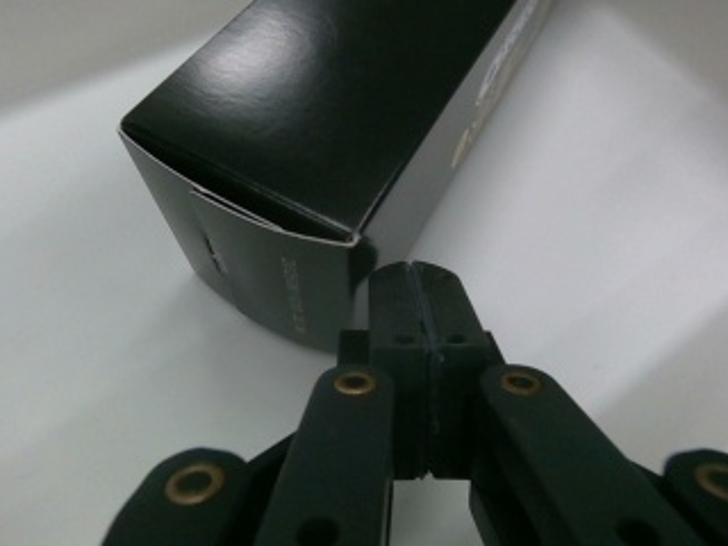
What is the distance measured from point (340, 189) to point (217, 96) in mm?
29

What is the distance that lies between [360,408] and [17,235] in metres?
0.12

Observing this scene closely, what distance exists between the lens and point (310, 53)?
94 millimetres

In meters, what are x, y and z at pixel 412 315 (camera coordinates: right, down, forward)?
(0.008, 0.007, 0.085)

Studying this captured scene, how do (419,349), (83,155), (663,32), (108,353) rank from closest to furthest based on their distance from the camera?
(419,349) → (108,353) → (83,155) → (663,32)

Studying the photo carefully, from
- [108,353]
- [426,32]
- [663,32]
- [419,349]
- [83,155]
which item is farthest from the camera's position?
[663,32]

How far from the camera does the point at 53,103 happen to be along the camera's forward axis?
158 millimetres

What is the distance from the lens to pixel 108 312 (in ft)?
0.42

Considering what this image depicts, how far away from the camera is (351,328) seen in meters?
0.09

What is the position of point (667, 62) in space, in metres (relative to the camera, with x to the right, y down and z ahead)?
(0.114, -0.079, 0.184)

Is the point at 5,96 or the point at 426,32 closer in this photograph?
the point at 426,32

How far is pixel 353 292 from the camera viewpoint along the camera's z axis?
80mm

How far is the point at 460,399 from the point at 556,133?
0.12 meters

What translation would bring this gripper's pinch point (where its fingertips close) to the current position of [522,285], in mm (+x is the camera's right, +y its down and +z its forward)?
(36, -4, 27)

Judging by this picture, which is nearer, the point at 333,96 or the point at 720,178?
the point at 333,96

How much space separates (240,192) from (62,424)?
0.260 ft

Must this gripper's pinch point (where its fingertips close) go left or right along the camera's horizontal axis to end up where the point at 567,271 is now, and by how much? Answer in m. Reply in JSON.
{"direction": "right", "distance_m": 0.050}

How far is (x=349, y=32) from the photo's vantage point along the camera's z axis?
0.318ft

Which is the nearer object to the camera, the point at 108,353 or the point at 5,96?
the point at 108,353

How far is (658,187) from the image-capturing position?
0.16 m

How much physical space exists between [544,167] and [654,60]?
2.88 inches

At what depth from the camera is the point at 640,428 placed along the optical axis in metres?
0.12

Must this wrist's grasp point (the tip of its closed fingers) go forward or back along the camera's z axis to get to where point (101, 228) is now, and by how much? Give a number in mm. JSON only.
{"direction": "forward", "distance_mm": 26}

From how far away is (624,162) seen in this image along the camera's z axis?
163 mm

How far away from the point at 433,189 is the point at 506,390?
49mm

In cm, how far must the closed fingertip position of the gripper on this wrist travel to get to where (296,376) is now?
3.4

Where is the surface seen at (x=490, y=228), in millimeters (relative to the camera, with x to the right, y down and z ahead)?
(38, -13, 148)
